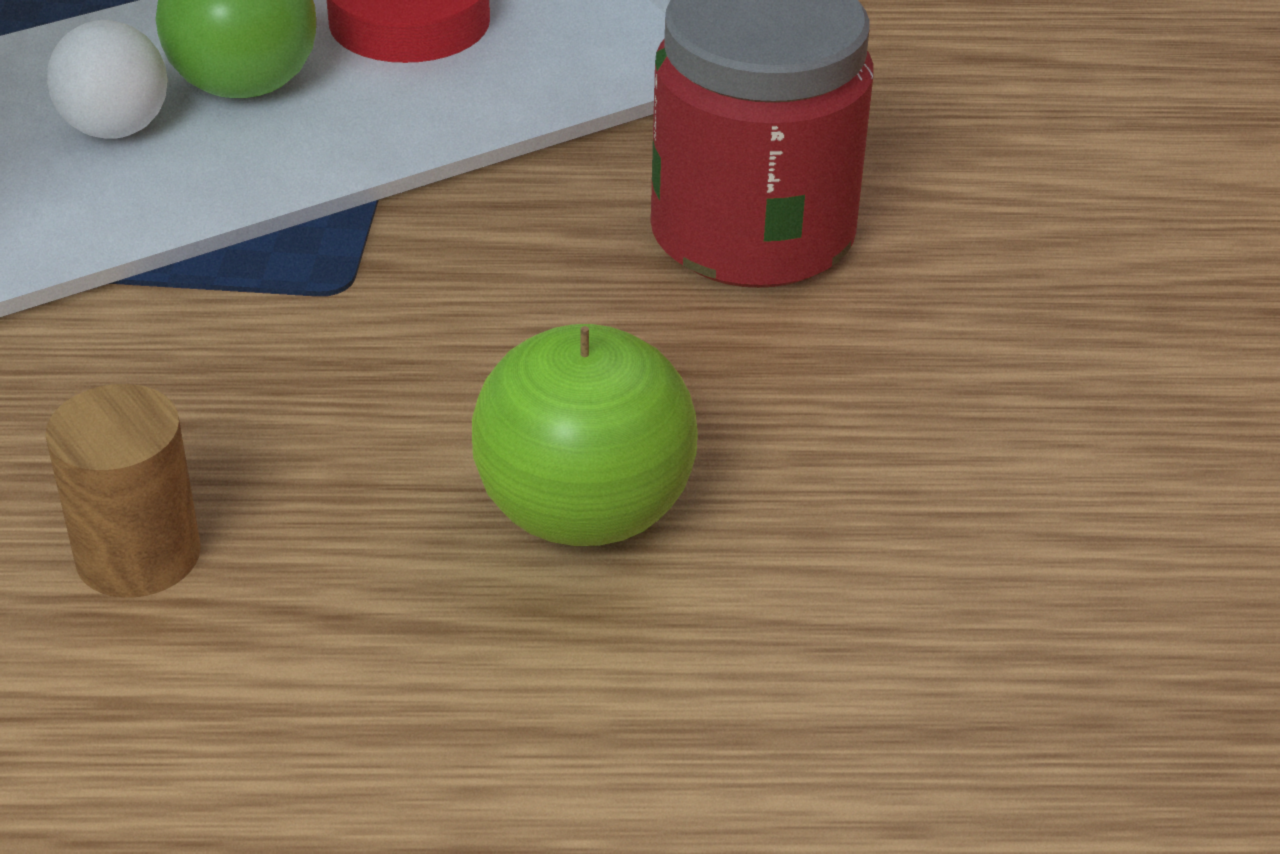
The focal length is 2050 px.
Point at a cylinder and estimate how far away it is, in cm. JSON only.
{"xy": [124, 489], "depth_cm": 60.8}
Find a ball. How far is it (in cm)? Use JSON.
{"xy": [107, 79], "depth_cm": 78.0}
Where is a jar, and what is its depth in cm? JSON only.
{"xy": [760, 136], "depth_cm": 71.1}
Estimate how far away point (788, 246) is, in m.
0.744
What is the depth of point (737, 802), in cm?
58.2
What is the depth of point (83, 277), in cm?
74.5
